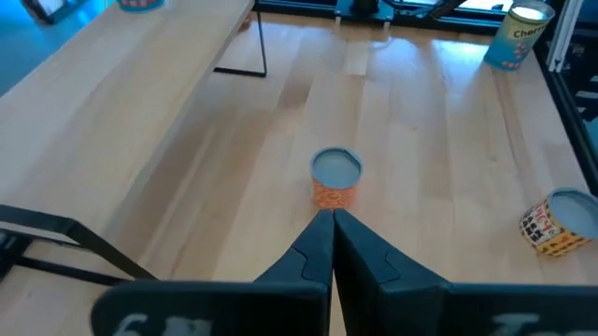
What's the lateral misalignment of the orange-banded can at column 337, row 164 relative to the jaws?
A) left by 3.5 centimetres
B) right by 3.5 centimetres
B)
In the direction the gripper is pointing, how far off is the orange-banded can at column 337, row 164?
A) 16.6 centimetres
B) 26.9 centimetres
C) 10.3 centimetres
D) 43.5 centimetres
B)
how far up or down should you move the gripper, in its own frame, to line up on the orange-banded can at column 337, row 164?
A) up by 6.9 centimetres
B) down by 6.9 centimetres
B)
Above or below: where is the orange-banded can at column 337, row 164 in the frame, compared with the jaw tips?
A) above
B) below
A)
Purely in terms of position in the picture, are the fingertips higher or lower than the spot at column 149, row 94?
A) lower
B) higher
A)
